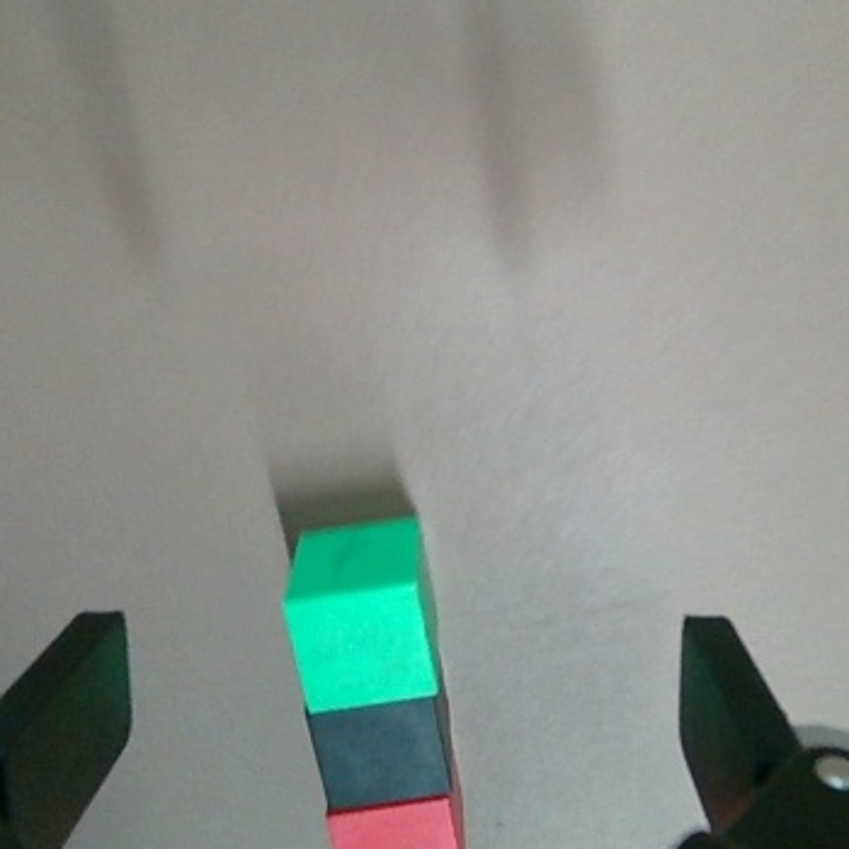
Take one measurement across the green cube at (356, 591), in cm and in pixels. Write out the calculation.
Real size ≈ 4.5 cm
Endpoints: (347, 528), (373, 703)
Size in pixels = sqrt((373 - 347)^2 + (703 - 528)^2) = 177 px
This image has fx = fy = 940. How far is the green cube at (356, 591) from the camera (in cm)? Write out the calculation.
Depth = focal length * real size / size in pixels = 940 * 4.5 / 177 = 23.9 cm
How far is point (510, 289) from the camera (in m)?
0.250
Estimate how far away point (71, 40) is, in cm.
22.9
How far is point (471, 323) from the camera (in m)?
0.253
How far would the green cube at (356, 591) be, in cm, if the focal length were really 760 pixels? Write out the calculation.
Depth = focal length * real size / size in pixels = 760 * 4.5 / 177 = 19.3 cm
